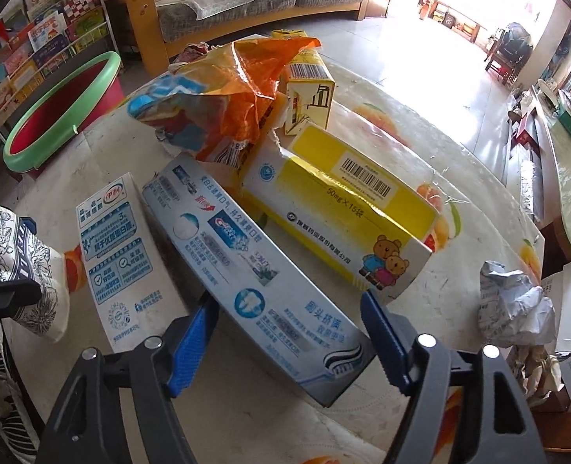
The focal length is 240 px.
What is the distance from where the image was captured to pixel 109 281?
0.347 feet

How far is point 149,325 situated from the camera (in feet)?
0.325

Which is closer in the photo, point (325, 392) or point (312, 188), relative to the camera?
point (325, 392)

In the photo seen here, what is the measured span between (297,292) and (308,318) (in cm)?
1.2

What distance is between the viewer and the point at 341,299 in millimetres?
148

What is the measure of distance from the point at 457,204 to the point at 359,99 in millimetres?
152

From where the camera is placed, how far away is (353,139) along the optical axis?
0.670ft

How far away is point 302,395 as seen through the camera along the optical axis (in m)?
0.123

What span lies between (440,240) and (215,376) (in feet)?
0.637

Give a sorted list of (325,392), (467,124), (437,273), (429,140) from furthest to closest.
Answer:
(467,124) > (429,140) > (437,273) > (325,392)

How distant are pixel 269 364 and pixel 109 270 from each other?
0.357ft

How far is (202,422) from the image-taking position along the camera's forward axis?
110 millimetres

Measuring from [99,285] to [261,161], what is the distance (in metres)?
0.123

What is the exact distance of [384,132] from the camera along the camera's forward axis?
8.34 inches

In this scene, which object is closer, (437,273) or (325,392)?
(325,392)

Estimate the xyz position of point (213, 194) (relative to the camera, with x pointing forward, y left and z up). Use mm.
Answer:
(116, 36, 19)

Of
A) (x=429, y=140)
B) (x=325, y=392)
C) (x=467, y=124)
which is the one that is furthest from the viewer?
(x=467, y=124)

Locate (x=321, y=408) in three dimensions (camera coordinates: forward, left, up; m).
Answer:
(0.119, -0.022, -0.109)

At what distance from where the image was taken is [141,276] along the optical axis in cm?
10.9

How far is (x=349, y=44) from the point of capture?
1185mm

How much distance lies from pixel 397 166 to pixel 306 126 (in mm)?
94

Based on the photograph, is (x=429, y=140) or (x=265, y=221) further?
(x=429, y=140)

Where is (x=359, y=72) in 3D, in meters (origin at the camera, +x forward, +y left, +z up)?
(1.022, -0.386, 0.837)
